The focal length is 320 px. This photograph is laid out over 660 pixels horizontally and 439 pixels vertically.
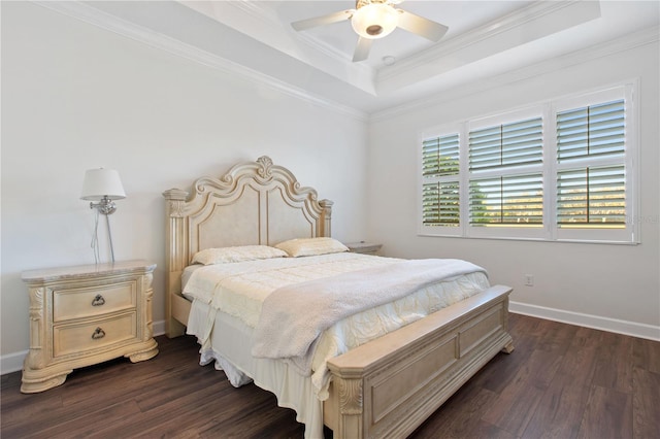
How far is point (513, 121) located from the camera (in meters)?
3.67

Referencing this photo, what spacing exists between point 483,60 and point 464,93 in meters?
0.68

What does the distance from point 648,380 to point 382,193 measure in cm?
348

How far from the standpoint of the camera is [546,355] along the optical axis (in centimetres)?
254

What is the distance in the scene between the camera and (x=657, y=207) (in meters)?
2.83

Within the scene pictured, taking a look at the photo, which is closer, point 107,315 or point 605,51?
point 107,315

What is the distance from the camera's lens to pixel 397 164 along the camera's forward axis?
478 centimetres

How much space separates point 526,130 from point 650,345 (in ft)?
7.61

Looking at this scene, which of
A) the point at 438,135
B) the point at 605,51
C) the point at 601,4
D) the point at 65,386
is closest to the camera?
the point at 65,386

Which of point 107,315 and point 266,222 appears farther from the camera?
point 266,222

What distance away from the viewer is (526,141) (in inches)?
140

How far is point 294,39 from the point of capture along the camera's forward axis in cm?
329

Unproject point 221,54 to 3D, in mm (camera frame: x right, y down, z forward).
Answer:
(-1110, -1689, 3225)

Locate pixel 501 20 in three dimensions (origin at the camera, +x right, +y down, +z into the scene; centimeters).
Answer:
(168, -196, 310)

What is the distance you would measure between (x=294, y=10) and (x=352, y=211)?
2.76m

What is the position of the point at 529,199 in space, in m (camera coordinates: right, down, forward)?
(2.23, -0.22, 3.54)

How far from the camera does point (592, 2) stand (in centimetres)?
262

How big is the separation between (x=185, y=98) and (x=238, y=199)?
112 cm

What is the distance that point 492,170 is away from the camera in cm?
381

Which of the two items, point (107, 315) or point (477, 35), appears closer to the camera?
point (107, 315)

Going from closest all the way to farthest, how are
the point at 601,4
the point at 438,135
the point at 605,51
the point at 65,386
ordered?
1. the point at 65,386
2. the point at 601,4
3. the point at 605,51
4. the point at 438,135

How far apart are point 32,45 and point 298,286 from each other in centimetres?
272

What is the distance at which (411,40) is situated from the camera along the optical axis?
3.48 m
